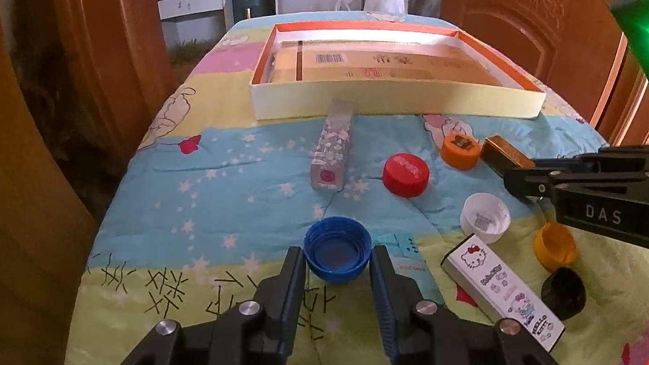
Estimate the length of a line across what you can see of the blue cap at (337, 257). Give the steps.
Actual span ≈ 2.9 cm
Edges: (337, 216), (337, 283)
Span in the image = 283 - 216 = 67 px
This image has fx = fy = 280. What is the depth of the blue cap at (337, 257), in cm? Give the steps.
Depth = focal length · actual span / span in the image = 280 · 2.9 / 67 = 12.1 cm
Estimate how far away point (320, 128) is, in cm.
21.9
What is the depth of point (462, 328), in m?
0.063
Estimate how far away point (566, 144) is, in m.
0.223
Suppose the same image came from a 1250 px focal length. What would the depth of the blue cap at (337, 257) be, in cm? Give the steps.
Depth = focal length · actual span / span in the image = 1250 · 2.9 / 67 = 54.1 cm
